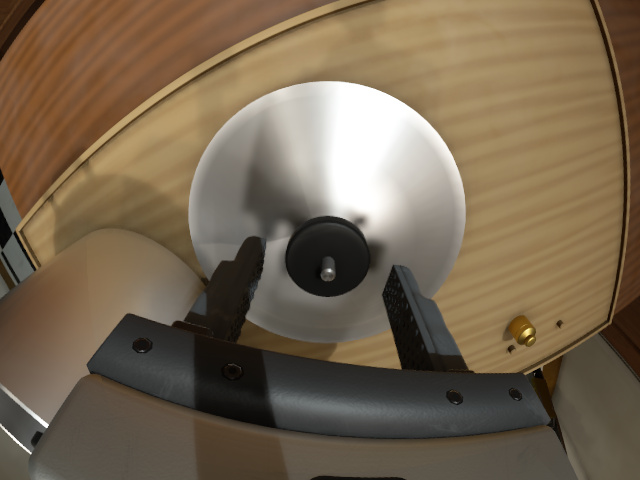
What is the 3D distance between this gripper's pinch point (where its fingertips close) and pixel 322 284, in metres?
0.014

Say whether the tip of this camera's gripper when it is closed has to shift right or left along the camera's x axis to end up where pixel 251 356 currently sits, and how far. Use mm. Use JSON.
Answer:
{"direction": "left", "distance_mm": 18}

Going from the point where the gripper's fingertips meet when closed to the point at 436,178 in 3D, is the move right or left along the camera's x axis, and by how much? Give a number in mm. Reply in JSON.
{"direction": "right", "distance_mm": 68}

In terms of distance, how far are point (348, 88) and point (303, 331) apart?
0.174 metres

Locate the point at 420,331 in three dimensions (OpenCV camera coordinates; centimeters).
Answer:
(3.7, 3.4, 10.2)

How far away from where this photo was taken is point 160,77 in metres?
0.166

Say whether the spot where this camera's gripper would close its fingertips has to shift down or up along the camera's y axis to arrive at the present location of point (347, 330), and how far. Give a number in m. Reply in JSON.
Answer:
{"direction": "down", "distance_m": 0.055}

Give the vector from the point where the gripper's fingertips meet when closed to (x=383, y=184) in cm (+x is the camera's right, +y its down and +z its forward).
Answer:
(3.2, -4.6, 1.0)

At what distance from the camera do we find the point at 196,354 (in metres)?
0.056

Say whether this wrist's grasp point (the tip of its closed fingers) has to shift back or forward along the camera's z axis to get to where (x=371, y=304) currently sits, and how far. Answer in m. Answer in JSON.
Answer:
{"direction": "forward", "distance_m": 0.044}

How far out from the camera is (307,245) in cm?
15.2

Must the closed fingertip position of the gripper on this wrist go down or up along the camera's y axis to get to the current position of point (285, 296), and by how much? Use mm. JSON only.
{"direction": "down", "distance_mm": 23}

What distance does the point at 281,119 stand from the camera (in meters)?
0.159

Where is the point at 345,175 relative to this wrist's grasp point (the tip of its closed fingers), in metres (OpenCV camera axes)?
(0.010, -0.050, 0.007)

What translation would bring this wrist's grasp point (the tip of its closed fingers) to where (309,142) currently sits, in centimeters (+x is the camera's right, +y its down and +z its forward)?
(-0.9, -6.8, 0.5)

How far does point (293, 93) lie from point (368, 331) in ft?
0.585

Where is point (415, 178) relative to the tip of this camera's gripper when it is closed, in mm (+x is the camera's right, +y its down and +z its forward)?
(52, -51, 14)

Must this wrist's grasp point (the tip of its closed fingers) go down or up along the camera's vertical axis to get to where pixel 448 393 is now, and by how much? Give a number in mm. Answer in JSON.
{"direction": "down", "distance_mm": 21}

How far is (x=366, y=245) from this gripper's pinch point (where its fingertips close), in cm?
2.3

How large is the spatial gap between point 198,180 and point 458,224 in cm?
17.5
